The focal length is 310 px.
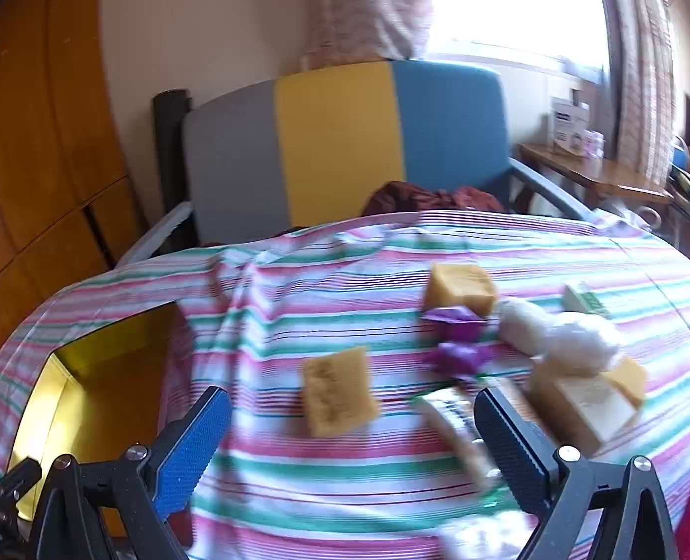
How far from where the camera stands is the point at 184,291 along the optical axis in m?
0.450

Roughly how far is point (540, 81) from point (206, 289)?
1.485 m

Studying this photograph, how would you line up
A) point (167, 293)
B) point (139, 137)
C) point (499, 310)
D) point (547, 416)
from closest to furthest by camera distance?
point (547, 416)
point (499, 310)
point (167, 293)
point (139, 137)

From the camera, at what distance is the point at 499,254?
42.3cm

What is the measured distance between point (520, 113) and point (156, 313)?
1.435 meters

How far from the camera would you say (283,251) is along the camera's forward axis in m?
0.556

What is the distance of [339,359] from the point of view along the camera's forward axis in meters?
0.253

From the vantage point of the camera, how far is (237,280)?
0.421 meters

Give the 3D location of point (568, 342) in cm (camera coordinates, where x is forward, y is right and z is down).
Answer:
(18.6, 17.3, 4.6)

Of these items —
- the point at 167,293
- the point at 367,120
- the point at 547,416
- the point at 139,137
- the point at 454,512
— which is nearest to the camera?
the point at 454,512

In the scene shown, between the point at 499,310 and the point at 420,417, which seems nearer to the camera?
the point at 420,417

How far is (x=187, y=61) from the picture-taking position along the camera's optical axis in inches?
36.50

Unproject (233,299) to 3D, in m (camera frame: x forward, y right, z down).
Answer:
(0.385, -0.147, 0.025)

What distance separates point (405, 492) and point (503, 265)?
1.118 feet

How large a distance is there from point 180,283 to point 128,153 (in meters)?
1.211

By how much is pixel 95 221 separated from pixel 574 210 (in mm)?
1657

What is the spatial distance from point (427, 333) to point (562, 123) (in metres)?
1.123

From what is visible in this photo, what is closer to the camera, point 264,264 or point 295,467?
point 295,467

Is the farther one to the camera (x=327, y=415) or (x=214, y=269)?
(x=214, y=269)

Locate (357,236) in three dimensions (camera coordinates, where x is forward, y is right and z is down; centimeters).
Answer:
(48.4, 1.9, -6.9)

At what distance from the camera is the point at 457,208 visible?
0.579m

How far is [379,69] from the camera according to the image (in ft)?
2.647

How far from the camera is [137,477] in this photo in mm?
52
